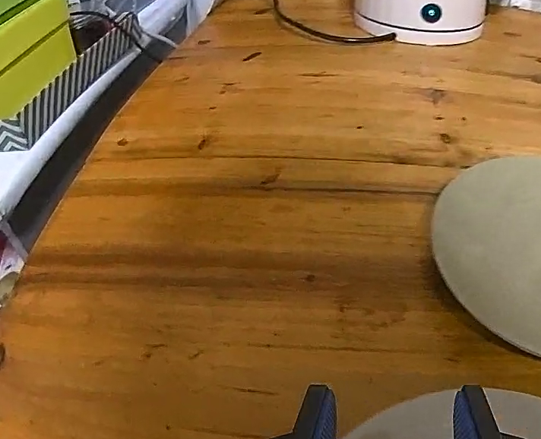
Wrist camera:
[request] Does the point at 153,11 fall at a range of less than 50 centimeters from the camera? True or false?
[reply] false
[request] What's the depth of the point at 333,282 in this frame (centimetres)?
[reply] 23.8 centimeters
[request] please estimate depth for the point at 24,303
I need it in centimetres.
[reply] 26.1 centimeters
